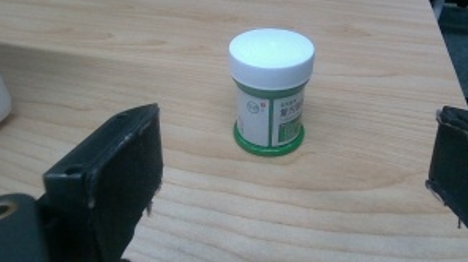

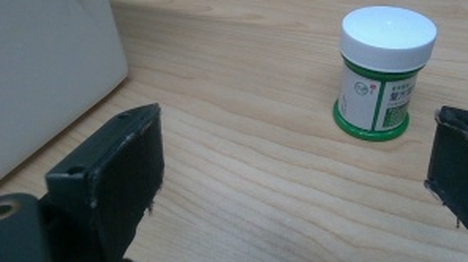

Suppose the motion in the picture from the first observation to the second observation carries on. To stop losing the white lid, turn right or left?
right
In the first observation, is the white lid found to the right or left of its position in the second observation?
left
